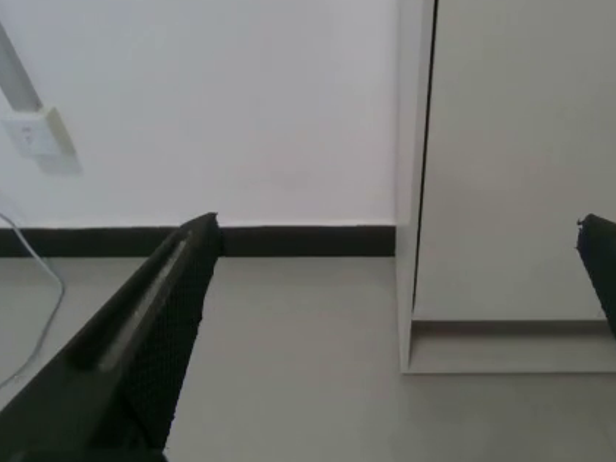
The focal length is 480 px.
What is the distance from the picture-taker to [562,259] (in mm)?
552

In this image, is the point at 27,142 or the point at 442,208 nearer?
the point at 442,208

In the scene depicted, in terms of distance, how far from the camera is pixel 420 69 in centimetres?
41.9

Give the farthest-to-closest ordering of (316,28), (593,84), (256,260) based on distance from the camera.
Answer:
(256,260), (316,28), (593,84)

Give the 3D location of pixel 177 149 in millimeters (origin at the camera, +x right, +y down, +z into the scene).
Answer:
(-219, -136, 842)

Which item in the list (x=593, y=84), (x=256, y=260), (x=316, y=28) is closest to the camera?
(x=593, y=84)

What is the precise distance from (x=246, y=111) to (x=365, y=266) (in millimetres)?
354

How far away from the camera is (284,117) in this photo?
78.6 centimetres

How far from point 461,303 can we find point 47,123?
694 millimetres

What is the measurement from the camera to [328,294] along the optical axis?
2.862ft

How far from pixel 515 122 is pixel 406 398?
0.45 meters

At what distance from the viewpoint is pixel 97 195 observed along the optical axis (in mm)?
916

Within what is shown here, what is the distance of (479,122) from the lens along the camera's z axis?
1.472 ft

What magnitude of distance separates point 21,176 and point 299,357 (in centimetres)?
58.7

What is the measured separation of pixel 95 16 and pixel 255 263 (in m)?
0.47

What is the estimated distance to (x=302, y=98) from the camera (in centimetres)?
76.3

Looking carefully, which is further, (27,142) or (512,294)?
(27,142)

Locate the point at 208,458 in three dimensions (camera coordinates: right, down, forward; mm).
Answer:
(-138, 316, 669)

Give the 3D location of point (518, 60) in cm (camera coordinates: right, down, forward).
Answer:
(18.6, -15.1, 41.0)

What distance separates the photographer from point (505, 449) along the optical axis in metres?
0.63

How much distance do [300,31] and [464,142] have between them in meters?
0.35

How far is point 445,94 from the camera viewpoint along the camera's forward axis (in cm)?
43.4
